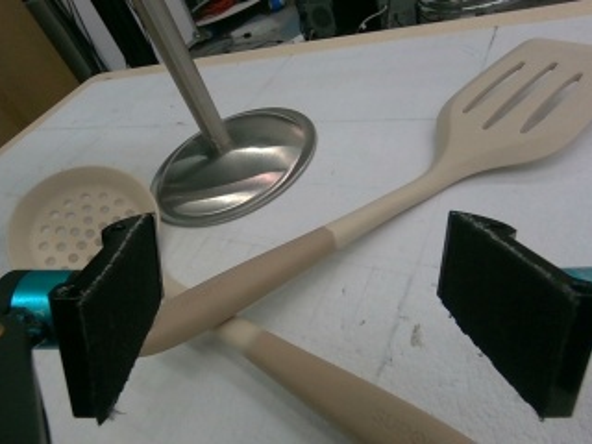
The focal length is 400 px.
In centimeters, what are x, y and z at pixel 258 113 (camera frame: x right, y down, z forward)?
(-3.5, -9.7, 36.0)

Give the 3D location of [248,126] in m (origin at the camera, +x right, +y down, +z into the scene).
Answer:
(-0.041, -0.082, 0.344)

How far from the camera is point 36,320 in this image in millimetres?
68

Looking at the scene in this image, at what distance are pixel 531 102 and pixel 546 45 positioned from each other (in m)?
0.054

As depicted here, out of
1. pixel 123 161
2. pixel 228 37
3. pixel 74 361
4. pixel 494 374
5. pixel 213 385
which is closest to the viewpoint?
pixel 74 361

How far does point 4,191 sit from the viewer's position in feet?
1.452

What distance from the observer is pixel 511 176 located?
0.231 m

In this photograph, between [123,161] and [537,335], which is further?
[123,161]

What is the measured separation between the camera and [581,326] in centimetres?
6.6

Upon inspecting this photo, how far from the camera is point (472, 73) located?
31.2cm

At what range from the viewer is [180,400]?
0.192 meters

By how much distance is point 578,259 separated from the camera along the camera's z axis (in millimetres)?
188

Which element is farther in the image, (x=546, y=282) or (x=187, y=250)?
(x=187, y=250)

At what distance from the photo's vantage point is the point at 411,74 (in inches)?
13.31

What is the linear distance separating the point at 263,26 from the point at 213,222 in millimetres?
2627

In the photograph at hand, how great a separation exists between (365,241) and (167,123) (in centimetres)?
29.1

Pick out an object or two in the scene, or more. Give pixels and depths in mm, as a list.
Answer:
- slotted blade (515,102): 249 mm

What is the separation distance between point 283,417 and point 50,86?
2.139m
